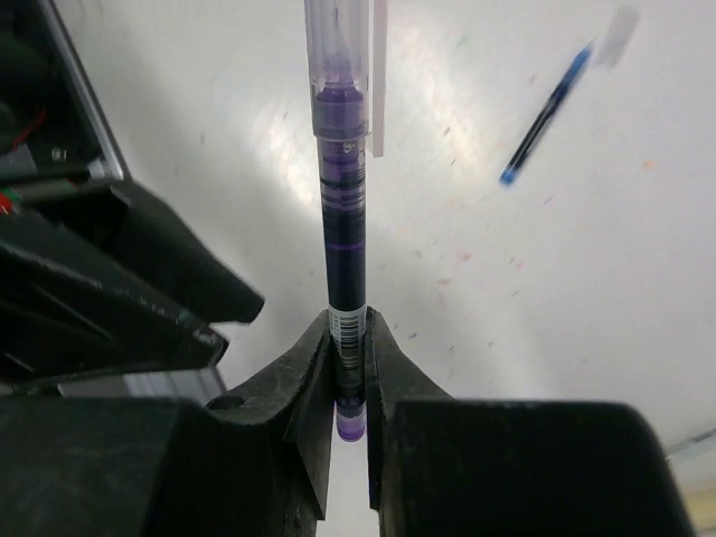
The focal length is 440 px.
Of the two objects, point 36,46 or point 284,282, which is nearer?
point 284,282

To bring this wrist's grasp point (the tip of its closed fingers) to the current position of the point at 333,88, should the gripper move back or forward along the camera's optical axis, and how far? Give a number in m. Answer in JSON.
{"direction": "back", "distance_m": 0.069}

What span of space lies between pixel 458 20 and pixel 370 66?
7.9cm

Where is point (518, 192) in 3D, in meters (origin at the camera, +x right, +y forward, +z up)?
(0.121, 0.349, 0.058)

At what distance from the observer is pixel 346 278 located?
0.103 meters

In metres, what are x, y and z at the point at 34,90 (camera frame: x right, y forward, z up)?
(-0.319, 0.418, 0.169)

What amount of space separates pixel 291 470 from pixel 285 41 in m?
0.400

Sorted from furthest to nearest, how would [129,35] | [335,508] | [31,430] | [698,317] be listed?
1. [129,35]
2. [335,508]
3. [698,317]
4. [31,430]

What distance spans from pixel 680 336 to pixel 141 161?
488 millimetres

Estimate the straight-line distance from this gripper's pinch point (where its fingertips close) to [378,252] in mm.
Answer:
228

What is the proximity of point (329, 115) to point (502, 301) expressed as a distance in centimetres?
30.0

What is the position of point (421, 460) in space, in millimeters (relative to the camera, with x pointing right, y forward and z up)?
(4, 33, -15)

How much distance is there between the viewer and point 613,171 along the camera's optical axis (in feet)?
1.096

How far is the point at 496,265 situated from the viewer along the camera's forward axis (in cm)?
35.4

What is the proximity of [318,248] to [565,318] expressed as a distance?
210 millimetres

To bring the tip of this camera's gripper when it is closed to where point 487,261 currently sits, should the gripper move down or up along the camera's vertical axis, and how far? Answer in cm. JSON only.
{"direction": "up", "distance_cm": 2.3}

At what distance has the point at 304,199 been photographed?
38.7 cm

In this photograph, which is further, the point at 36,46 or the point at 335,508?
the point at 36,46

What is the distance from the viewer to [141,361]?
0.150 metres

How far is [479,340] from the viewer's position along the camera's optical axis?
0.359 metres

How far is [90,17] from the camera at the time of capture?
431 mm

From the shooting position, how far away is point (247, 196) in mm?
399

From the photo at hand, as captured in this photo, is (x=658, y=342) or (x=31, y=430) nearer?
(x=31, y=430)

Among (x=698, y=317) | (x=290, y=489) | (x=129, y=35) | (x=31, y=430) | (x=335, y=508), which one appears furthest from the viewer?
(x=129, y=35)

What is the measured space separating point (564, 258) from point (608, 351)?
7.9cm

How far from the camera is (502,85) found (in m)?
0.350

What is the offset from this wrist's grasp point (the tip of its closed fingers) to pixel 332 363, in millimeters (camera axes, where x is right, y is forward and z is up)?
(-4, -26, -9)
